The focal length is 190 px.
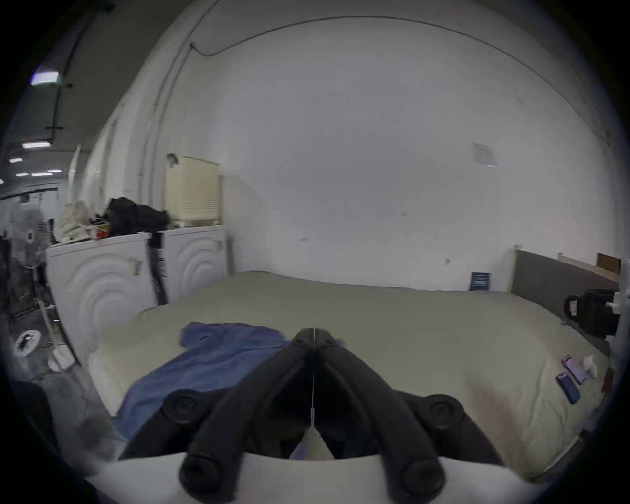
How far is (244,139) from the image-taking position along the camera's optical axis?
1.257 metres

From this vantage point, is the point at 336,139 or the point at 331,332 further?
the point at 336,139

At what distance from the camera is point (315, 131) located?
1122 millimetres

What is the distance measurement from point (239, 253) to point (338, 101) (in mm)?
1394

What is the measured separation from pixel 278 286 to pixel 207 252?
536 mm

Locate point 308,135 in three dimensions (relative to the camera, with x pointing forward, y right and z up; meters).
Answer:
(1.136, -0.046, 0.824)

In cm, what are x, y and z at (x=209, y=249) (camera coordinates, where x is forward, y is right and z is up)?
(111.3, -70.8, 2.4)

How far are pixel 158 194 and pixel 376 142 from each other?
1894 millimetres

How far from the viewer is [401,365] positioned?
0.425 meters

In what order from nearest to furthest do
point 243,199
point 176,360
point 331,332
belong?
point 176,360 < point 331,332 < point 243,199

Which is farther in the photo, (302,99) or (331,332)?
(302,99)

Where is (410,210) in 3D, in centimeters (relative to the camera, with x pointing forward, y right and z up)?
(106.4, 60.3, 26.6)

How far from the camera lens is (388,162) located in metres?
1.048

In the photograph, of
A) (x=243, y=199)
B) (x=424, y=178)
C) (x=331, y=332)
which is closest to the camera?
(x=331, y=332)

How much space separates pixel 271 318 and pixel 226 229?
41.34 inches

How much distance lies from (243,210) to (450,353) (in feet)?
4.929

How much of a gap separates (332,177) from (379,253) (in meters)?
0.582

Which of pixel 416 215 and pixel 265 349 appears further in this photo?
pixel 416 215

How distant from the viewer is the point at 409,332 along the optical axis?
0.586 metres

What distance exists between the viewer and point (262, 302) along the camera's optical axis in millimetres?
821

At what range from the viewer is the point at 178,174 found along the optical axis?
961 millimetres

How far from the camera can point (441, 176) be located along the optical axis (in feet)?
3.194

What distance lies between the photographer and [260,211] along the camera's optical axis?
4.339 feet
